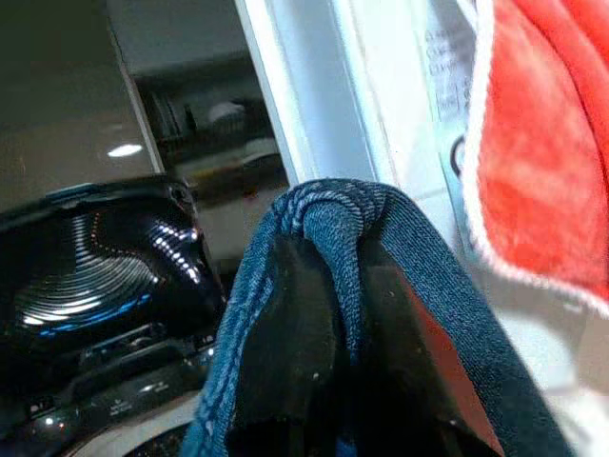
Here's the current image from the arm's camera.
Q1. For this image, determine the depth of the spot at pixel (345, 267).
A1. Approximately 2.9 inches.

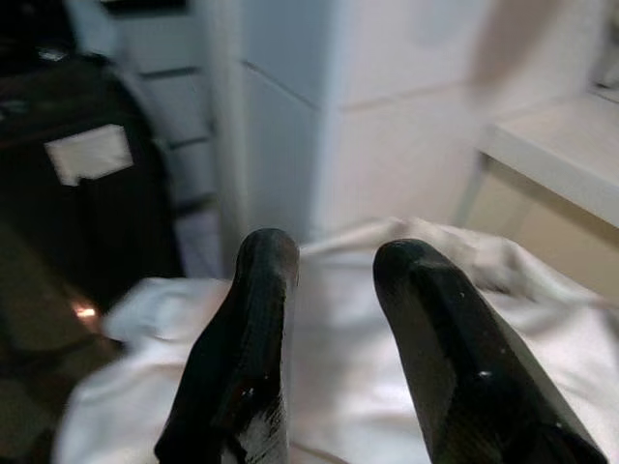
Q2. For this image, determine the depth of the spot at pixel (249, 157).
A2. Approximately 14.4 inches.

